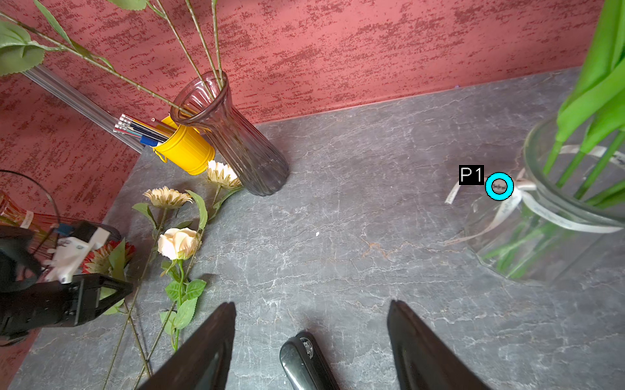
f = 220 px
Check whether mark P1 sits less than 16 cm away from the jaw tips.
No

